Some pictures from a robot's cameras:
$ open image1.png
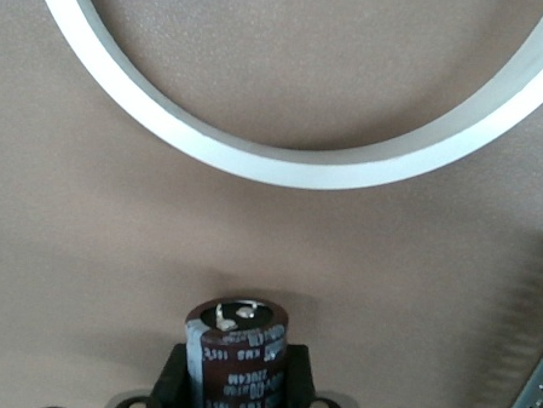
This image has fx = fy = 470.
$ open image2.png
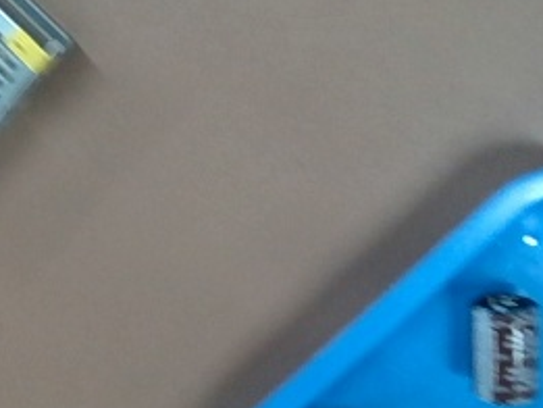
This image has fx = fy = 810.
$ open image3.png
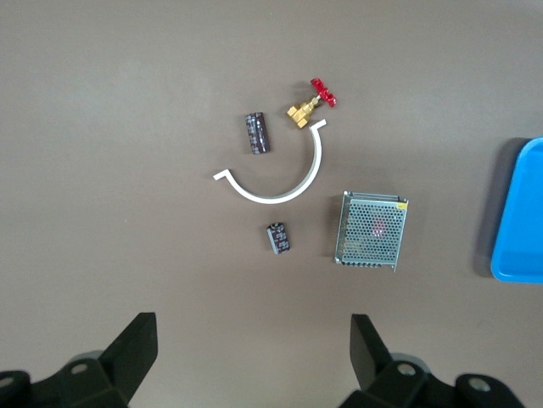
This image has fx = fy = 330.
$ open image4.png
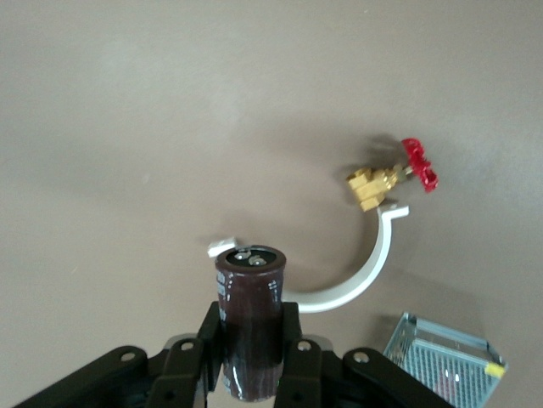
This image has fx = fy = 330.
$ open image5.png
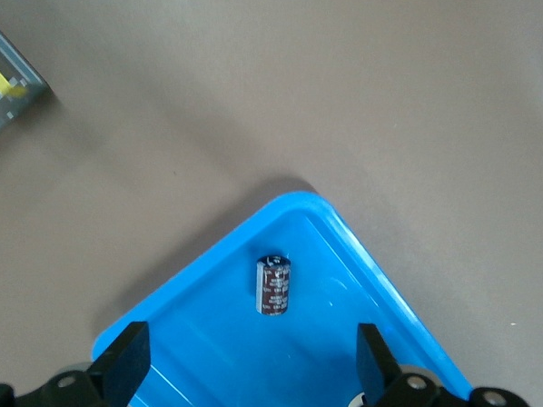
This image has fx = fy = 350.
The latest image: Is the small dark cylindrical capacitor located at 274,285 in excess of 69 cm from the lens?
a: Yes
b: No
b
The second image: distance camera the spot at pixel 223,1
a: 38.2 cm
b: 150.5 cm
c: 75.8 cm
a
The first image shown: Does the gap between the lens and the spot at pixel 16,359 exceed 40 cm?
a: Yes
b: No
b
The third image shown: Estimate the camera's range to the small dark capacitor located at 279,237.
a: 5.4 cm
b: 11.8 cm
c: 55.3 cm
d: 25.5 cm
c
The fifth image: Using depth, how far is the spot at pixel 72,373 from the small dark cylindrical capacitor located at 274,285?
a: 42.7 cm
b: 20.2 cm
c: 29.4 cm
b
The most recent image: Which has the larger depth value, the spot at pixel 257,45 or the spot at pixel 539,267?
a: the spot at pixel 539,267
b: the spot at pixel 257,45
a
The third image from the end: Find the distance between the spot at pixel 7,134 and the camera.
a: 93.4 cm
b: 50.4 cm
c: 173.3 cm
b
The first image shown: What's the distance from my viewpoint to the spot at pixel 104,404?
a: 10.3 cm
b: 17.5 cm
b
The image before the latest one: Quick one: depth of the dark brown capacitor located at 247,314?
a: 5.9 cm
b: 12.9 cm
b
